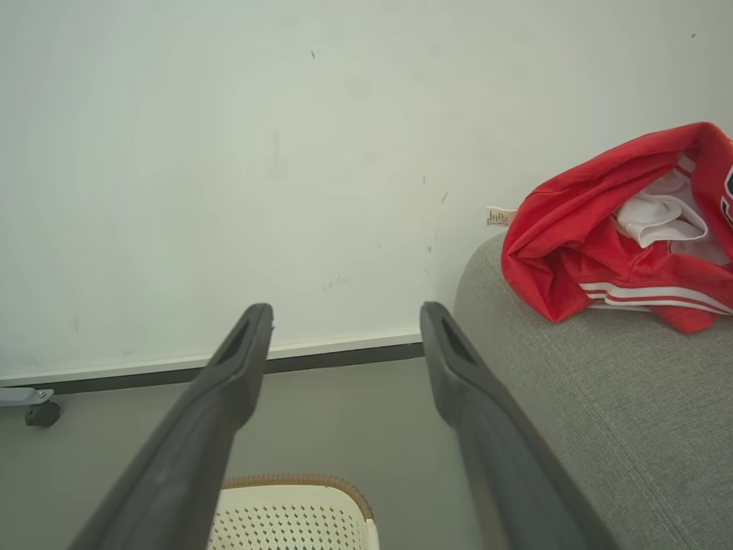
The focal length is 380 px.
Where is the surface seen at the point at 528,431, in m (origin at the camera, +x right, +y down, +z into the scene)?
(0.030, 0.029, 0.067)

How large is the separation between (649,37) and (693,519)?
2.131 ft

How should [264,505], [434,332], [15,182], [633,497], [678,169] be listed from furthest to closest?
[15,182]
[264,505]
[678,169]
[633,497]
[434,332]

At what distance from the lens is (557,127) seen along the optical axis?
0.611 m

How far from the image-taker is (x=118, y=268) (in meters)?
0.719

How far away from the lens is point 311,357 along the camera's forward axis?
0.810 meters

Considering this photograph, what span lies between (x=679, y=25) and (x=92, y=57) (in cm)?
87.9

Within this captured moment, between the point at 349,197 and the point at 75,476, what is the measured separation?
2.442 feet

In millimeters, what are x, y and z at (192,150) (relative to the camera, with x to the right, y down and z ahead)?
(-291, -208, 626)

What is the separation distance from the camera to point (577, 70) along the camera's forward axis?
0.575 m

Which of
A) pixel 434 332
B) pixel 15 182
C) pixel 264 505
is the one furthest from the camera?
pixel 15 182

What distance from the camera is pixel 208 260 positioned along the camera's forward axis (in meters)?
0.714

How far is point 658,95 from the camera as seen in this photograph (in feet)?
1.929

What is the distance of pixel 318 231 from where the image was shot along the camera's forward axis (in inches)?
27.09

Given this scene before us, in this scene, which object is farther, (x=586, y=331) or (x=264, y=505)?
(x=264, y=505)

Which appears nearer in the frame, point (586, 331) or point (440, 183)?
point (586, 331)

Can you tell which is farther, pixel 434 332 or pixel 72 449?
pixel 72 449

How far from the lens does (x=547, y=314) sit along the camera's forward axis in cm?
34.5

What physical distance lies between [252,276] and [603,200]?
600mm

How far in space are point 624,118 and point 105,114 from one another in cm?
83.6

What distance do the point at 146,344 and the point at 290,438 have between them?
0.400 metres

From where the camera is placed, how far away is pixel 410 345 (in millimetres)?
792

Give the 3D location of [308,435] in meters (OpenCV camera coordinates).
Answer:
(-0.109, 0.305, 0.675)
